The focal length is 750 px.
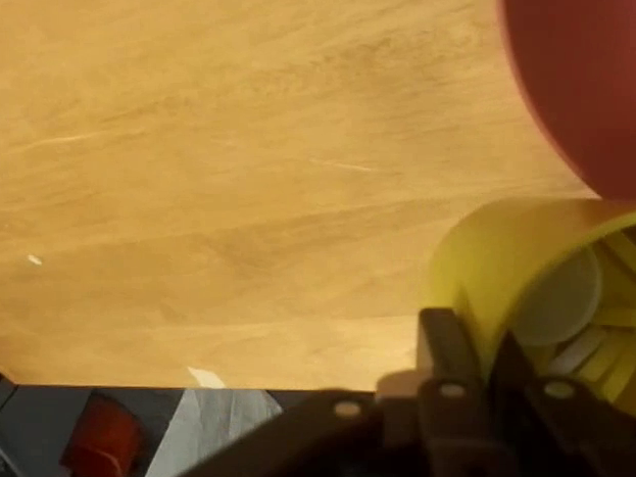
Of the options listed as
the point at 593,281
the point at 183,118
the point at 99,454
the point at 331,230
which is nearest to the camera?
the point at 593,281

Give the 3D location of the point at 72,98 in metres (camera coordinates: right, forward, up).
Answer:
(-0.111, 0.343, 0.063)

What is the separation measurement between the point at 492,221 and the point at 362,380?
0.925 ft

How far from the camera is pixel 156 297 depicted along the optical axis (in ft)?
1.52

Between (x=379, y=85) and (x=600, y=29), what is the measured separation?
0.275 ft

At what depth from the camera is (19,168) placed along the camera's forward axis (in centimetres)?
40.4

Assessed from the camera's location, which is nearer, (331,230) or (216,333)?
(331,230)

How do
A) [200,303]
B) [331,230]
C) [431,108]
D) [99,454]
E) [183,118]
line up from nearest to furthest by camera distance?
[431,108] < [183,118] < [331,230] < [200,303] < [99,454]

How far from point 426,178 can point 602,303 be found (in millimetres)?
121

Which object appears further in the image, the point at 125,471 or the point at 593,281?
the point at 125,471

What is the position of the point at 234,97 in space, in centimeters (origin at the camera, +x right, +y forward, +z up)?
(-3.4, 30.7, 5.7)

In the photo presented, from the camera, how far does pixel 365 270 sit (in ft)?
1.20

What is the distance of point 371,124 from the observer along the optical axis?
0.957 ft

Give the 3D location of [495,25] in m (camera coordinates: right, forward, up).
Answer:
(0.056, 0.241, 0.068)

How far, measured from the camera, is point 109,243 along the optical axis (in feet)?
1.42

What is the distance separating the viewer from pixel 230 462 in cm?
10.5

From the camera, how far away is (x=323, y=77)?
28.2cm

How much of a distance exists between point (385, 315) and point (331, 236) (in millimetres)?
61

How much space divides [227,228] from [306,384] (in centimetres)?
14.9

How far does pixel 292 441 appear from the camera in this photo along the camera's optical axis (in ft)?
0.36

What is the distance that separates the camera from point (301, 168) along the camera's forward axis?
1.066ft

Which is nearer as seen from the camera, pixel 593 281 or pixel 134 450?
pixel 593 281
